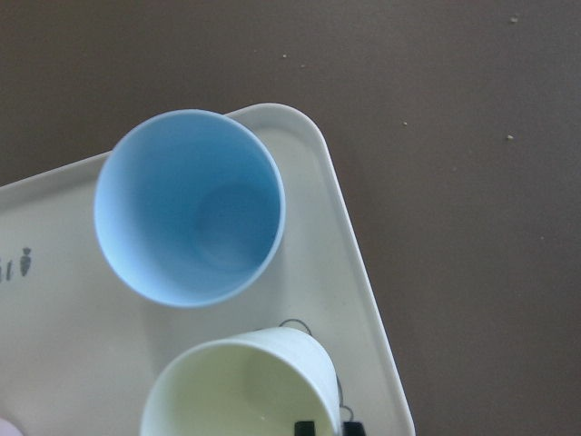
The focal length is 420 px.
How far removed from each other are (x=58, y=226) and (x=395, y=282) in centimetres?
20.4

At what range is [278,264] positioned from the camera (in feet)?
0.789

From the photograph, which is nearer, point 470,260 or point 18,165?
point 470,260

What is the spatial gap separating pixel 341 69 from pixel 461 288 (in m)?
0.143

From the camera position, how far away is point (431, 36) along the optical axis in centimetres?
24.5

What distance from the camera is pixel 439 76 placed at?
24.3cm

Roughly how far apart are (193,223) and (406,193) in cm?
12.3

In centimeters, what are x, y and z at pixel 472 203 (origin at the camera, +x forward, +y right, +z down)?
(23.5, 10.1, -0.7)

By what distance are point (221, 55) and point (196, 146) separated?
0.309 ft

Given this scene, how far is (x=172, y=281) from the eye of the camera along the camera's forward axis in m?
0.188

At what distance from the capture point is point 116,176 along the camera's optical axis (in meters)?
0.171

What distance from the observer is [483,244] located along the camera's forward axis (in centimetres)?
23.2

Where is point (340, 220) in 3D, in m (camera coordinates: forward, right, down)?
(0.238, 0.028, 0.002)

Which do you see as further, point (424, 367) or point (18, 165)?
point (18, 165)

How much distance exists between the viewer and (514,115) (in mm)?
237

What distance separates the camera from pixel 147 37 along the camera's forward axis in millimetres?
263

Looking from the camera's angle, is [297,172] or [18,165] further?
[18,165]

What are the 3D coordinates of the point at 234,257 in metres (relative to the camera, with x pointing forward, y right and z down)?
(0.240, -0.033, 0.023)

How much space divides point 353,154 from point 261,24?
0.099 metres

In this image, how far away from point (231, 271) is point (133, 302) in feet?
0.208

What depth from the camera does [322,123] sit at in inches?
9.73
